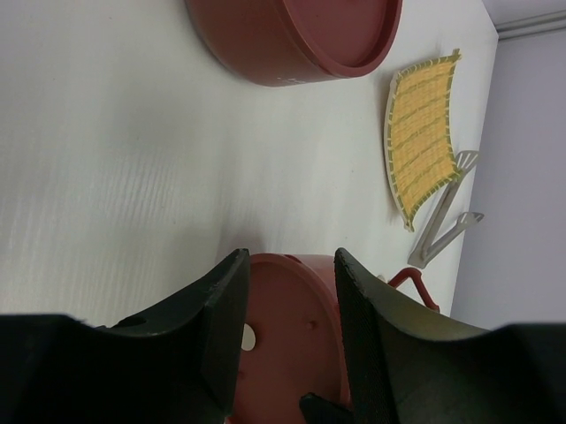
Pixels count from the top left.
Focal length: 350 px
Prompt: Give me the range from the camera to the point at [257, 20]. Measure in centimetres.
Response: Around 20.4 centimetres.

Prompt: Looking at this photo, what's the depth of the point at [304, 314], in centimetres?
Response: Around 23.5 centimetres.

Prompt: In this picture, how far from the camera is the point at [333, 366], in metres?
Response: Around 0.220 metres.

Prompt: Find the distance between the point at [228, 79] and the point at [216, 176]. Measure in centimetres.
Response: Around 7.8 centimetres.

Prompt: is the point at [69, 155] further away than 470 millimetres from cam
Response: No.

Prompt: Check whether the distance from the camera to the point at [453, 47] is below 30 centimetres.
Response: No.

